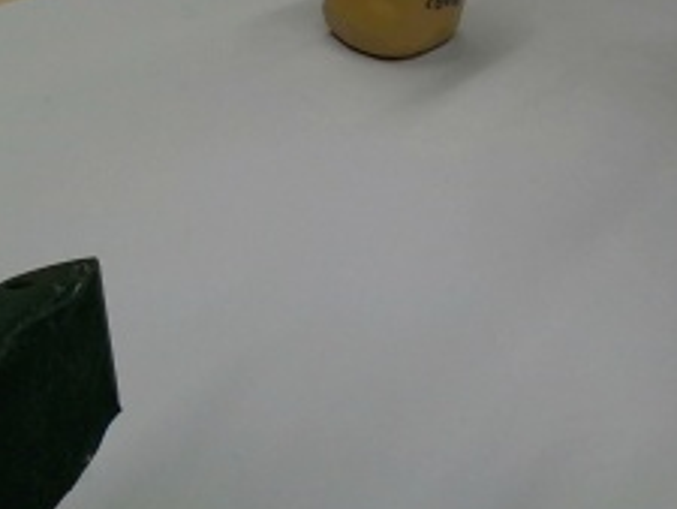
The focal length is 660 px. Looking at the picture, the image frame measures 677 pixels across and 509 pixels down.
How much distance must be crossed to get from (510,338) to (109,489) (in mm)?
133

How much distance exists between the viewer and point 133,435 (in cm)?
18.6

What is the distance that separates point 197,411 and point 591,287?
0.151 meters

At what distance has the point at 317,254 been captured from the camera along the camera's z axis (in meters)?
0.248

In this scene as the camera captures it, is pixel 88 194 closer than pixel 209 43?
Yes

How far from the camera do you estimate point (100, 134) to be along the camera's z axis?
29.6cm

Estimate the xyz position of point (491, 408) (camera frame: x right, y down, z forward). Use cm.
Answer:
(4.8, 4.8, 20.1)

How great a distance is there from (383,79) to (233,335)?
0.191 meters

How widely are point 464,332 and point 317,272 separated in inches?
2.28

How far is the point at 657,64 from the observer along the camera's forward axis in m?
0.393

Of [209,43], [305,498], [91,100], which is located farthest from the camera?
[209,43]

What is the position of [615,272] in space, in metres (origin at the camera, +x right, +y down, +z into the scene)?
(0.110, 0.007, 0.252)

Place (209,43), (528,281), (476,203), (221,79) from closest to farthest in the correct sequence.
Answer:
(528,281), (476,203), (221,79), (209,43)

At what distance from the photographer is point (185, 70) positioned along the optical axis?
343mm

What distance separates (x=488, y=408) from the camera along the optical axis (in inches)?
7.92

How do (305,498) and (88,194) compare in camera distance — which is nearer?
(305,498)

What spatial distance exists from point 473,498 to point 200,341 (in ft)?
0.321

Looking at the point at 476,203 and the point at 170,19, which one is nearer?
the point at 476,203

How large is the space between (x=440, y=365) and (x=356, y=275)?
4.9 cm

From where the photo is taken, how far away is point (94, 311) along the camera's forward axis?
89mm

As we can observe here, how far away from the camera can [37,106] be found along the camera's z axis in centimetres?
30.8

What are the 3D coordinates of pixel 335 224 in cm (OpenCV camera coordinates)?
(-0.1, -1.2, 26.2)

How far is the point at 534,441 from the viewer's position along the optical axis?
19.3cm
